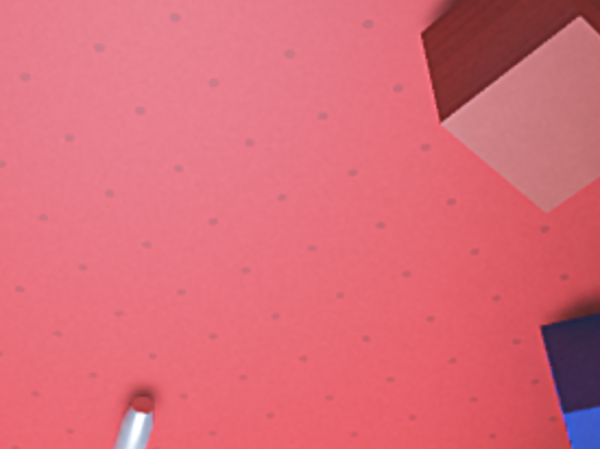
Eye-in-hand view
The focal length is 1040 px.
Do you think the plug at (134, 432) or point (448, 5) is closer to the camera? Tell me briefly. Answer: Should be point (448, 5).
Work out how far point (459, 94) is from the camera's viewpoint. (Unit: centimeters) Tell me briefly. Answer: Looks like 23.6 centimetres.
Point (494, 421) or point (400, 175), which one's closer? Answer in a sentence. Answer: Point (400, 175) sits closer.
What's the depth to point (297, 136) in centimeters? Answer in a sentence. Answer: I'd say 28.6 centimetres.
